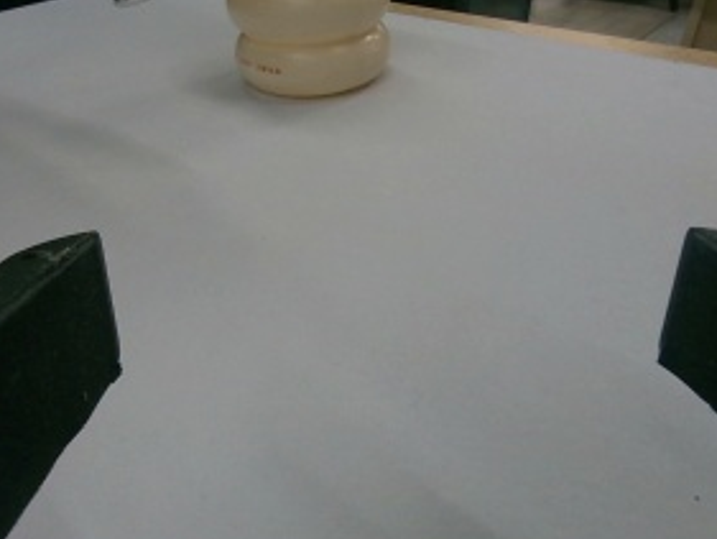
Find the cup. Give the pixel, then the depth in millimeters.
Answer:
[310, 24], 316 millimeters

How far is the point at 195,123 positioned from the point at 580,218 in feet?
0.729

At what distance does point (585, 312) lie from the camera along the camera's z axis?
0.190m

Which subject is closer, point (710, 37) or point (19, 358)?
point (19, 358)

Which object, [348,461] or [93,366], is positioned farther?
[348,461]

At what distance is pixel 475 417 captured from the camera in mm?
159

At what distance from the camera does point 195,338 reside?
18.9 centimetres

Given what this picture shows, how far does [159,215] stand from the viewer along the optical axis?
0.819 ft

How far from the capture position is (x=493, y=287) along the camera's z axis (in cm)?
20.2

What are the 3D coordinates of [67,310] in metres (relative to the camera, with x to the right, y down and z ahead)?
(-0.041, 0.006, 0.076)

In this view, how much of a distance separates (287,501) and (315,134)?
0.703 ft

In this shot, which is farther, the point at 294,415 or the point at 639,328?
the point at 639,328

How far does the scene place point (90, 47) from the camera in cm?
45.8

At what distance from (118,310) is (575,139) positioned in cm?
23.5

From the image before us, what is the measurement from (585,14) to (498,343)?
10.659 ft

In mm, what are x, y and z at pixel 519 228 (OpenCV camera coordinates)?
(67, -17, 231)

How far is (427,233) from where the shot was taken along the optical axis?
0.756ft

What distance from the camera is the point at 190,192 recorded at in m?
0.265
